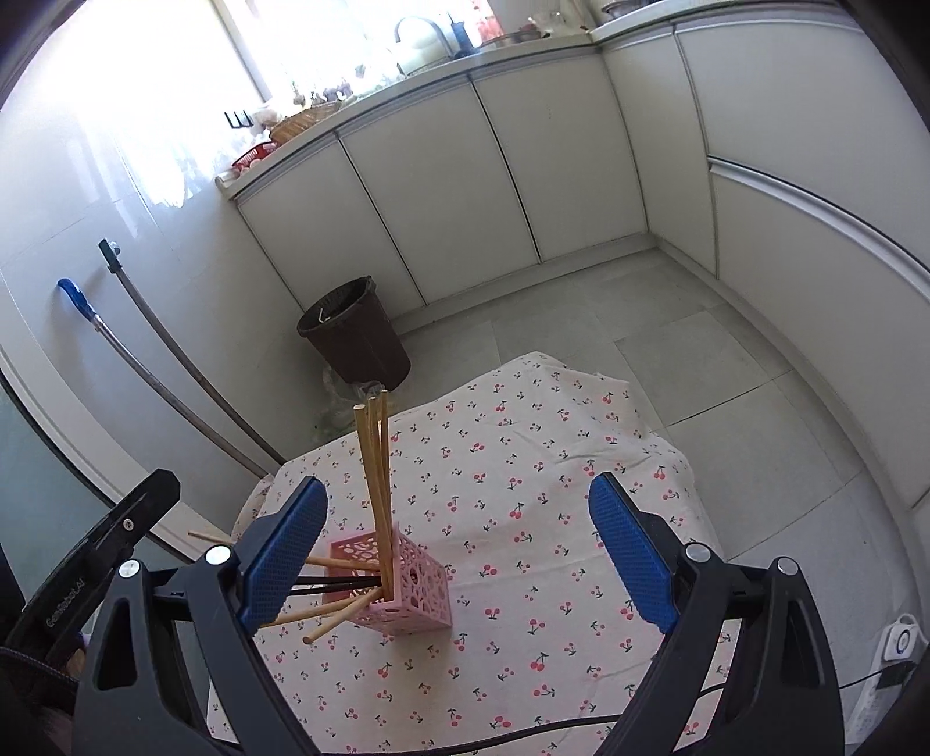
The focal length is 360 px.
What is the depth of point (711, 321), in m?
0.744
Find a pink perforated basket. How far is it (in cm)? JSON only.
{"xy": [407, 588], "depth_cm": 24.4}
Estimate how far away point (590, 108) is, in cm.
74.9
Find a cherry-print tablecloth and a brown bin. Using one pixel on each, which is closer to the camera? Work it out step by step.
Cherry-print tablecloth: at (523, 466), depth: about 37.6 cm
Brown bin: at (355, 332), depth: about 90.6 cm
Comparison: 37.6 < 90.6
Closer to the camera: cherry-print tablecloth
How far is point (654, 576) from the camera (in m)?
0.067
